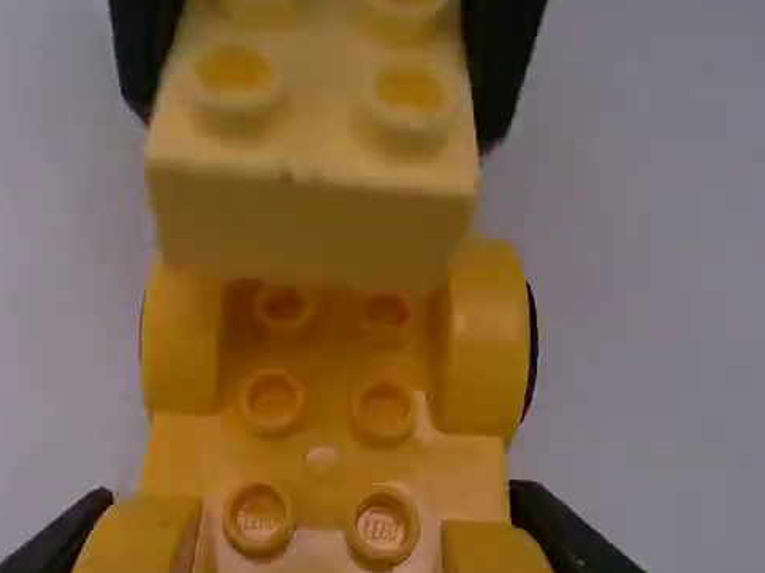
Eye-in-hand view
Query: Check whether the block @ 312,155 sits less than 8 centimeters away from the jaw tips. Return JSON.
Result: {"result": true}
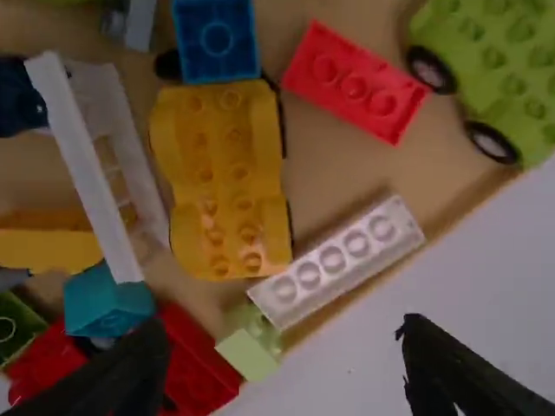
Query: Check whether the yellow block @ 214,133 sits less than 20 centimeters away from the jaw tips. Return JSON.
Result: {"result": true}
